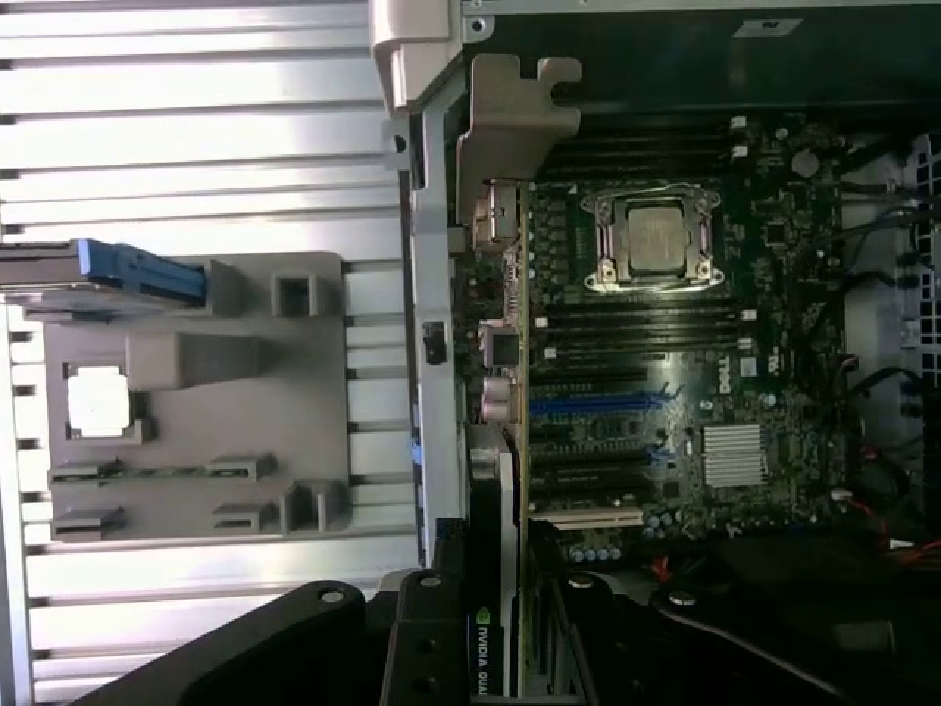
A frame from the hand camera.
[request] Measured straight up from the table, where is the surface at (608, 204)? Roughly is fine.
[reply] roughly 0.02 m
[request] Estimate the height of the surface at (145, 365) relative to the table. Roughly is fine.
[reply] roughly 0.15 m
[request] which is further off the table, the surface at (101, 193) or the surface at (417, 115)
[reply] the surface at (417, 115)
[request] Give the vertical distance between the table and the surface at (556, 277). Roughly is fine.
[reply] roughly 0.02 m
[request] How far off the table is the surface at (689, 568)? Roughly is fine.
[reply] roughly 0.05 m
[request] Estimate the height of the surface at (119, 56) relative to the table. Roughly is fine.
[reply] roughly 0.00 m
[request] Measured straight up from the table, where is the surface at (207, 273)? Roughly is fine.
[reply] roughly 0.04 m
